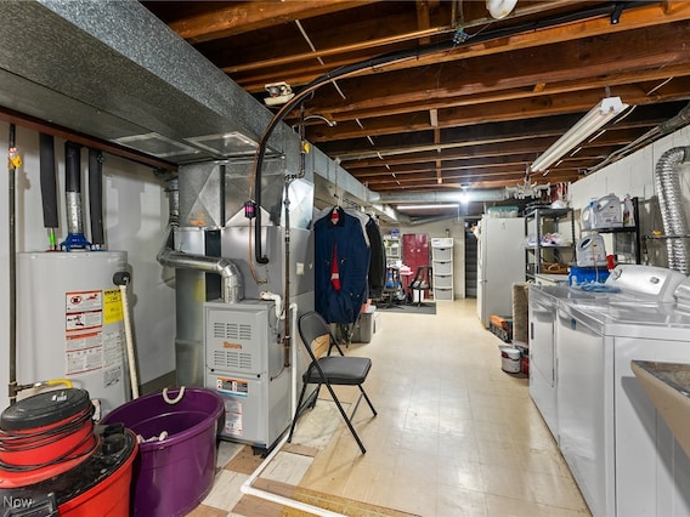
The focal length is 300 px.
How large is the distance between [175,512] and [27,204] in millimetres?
2053

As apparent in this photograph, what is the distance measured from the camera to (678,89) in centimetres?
204

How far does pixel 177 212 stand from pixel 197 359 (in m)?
1.27

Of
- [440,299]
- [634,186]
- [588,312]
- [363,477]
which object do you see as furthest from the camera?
[440,299]

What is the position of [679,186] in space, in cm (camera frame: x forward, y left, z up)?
(219, -258, 56)

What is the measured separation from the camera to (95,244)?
2.16 m

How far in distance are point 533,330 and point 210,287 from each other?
278cm

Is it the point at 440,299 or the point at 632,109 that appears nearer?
the point at 632,109

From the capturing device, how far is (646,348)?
1.22 metres

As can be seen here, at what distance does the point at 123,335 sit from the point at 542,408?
3.10 m

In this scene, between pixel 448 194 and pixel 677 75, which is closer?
pixel 677 75

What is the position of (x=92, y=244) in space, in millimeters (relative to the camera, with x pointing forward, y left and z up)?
(2123, 1759, 98)

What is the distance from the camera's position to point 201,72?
1.56 m

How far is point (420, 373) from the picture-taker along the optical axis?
3223 millimetres

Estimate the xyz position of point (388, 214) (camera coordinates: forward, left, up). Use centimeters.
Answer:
(650, -97, 98)

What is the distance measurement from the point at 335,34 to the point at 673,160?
2.70 m

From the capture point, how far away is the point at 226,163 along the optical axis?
2.45 meters

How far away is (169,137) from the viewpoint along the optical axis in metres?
2.00

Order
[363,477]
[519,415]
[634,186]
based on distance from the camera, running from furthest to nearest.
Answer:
[634,186], [519,415], [363,477]

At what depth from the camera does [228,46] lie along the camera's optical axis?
1787 mm

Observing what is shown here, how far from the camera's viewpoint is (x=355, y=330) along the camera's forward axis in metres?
4.36

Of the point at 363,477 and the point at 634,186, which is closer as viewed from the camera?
the point at 363,477

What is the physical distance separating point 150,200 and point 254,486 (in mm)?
2460
